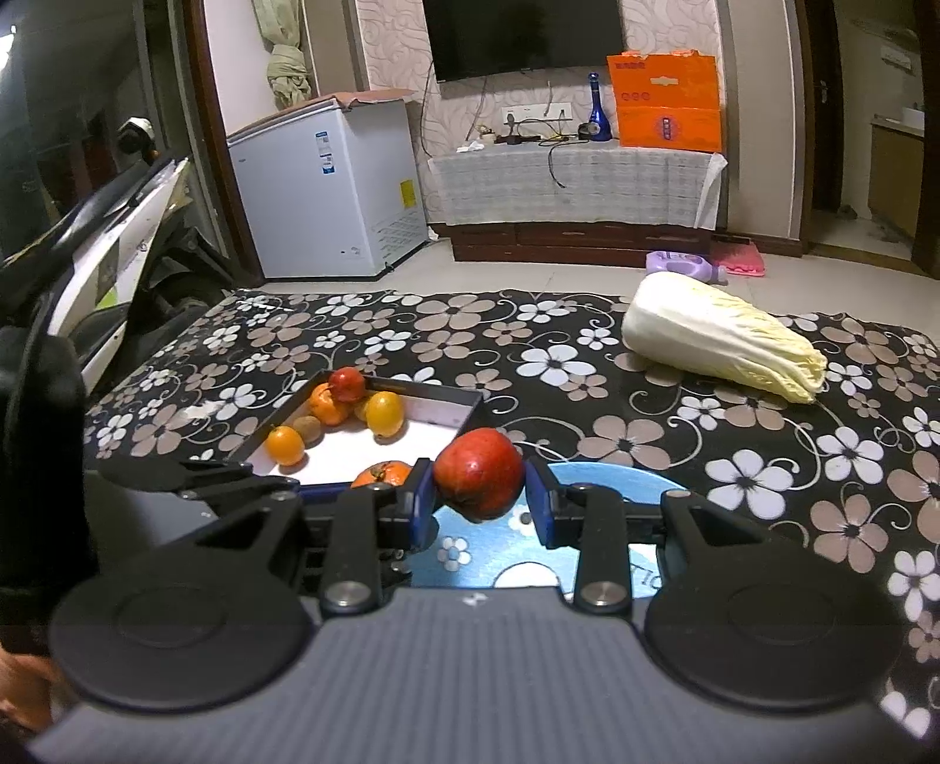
A time-of-flight sensor at the camera times light round trips. Which gives the longer round trip: the red fruit at (479, 473) or the white freezer at (329, 199)?
Answer: the white freezer
If you reflected this image in a mirror held along its bottom edge, would the reflection show the white freezer at (329, 199) to the right or left of the red fruit at (479, 473)?
Answer: left
Placing cropped thumbnails of the white freezer at (329, 199) and the red fruit at (479, 473) side by side in their original left-to-right order, which would be at the right end, the red fruit at (479, 473) or the white freezer at (329, 199)?
Answer: the red fruit
If each were laid down on its own shelf, which would need the longer shelf, the red fruit at (479, 473) or the orange box at (667, 99)?
Answer: the orange box
Photographed from the same distance, which would take up fewer pixels in the image, the orange box at (667, 99) or the white freezer at (329, 199)?
Answer: the orange box
Which half of the picture (left or right) would you mask so that the orange box at (667, 99) disappears?
Answer: right
